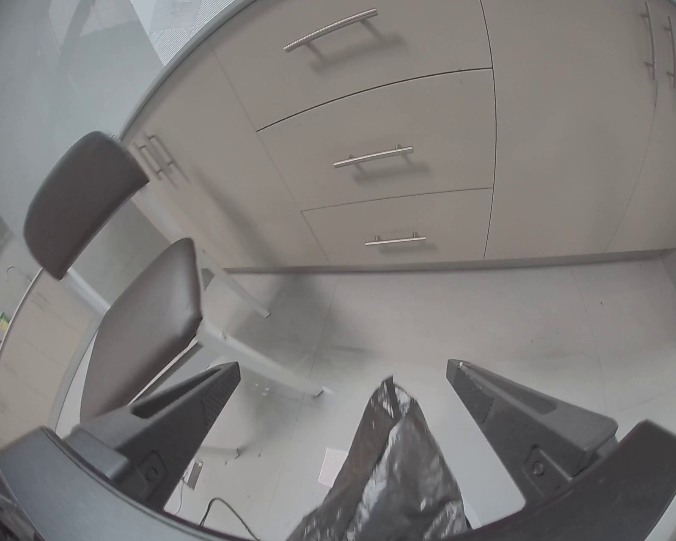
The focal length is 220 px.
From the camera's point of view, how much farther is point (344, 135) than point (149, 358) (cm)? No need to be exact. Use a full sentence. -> Point (344, 135) sits deeper in the scene than point (149, 358), by 13 cm.
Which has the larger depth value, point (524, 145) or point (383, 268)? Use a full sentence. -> Between point (524, 145) and point (383, 268), the more distant from the lens is point (383, 268).
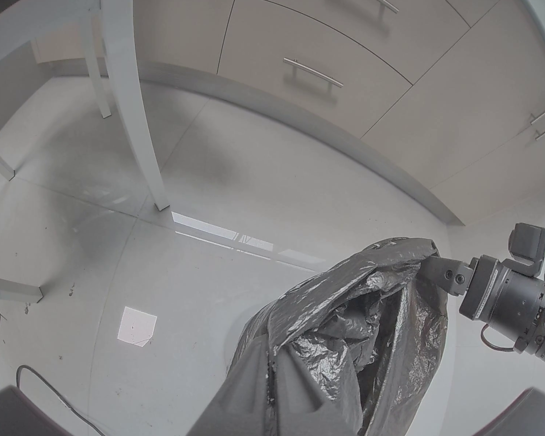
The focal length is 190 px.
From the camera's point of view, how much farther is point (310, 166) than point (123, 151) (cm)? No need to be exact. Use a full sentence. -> Point (310, 166) sits deeper in the scene than point (123, 151), by 19 cm.
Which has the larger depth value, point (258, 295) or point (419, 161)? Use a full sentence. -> Between point (258, 295) and point (419, 161), the more distant from the lens is point (419, 161).
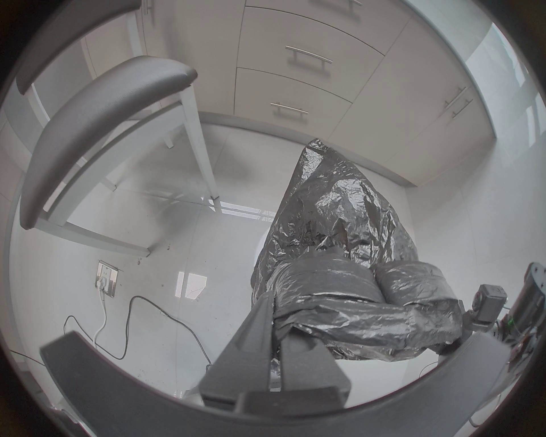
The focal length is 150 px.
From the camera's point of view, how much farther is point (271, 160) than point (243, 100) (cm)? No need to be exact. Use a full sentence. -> Point (271, 160) sits deeper in the scene than point (243, 100), by 17 cm.
